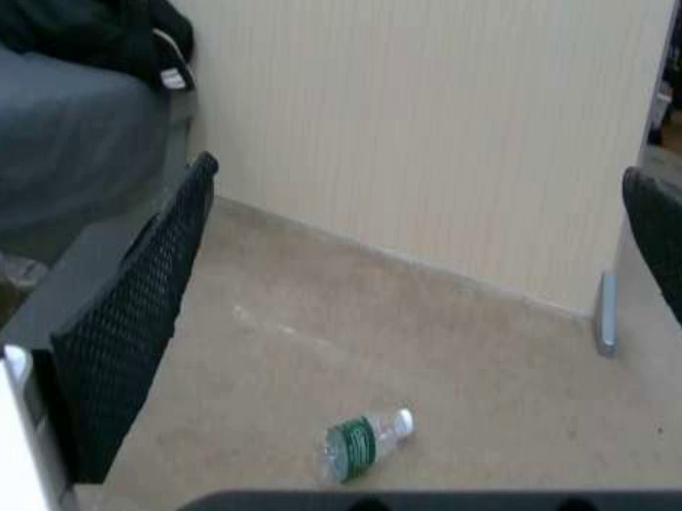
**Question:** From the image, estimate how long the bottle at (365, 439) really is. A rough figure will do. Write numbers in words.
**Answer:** one hundred fifty-seven millimetres

